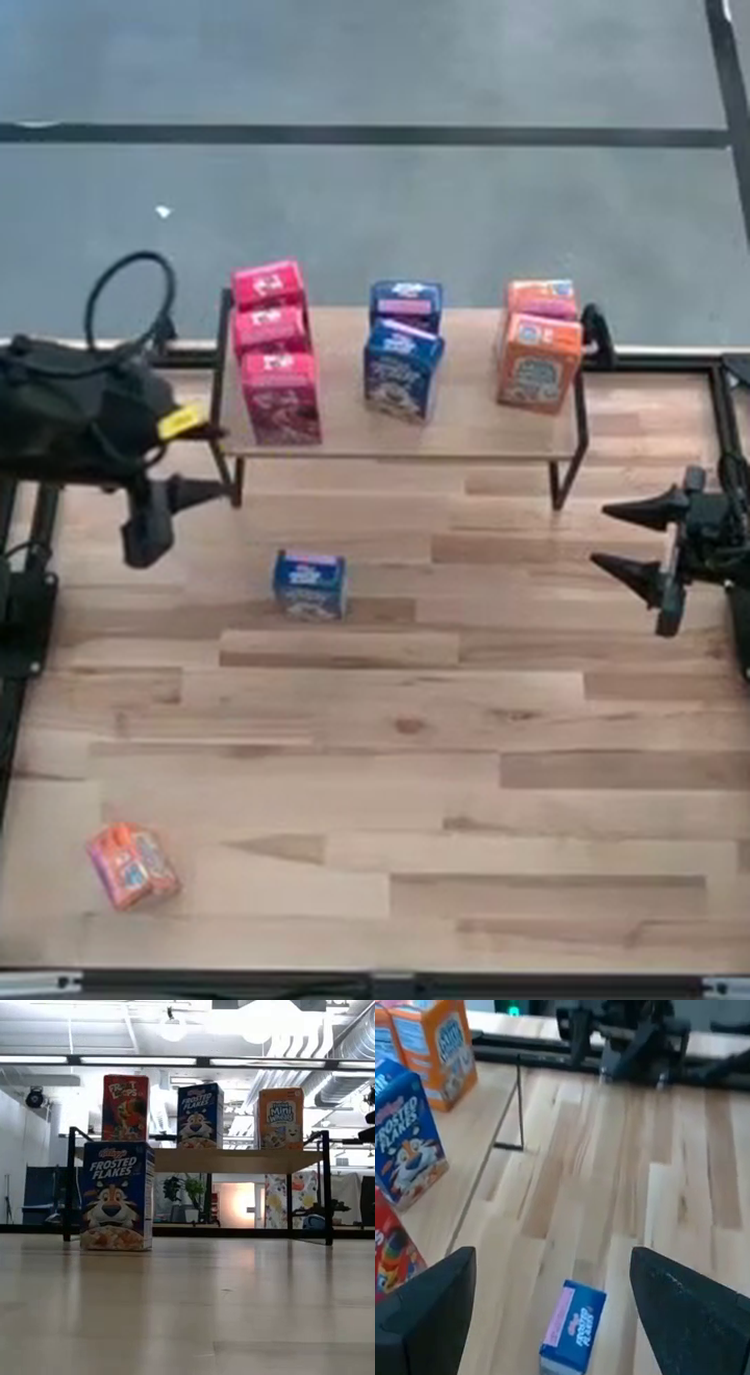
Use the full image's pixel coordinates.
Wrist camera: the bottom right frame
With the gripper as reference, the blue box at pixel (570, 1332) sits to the right.
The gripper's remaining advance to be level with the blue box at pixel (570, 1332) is 6in.
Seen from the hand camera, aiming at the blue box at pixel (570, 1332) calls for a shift down.
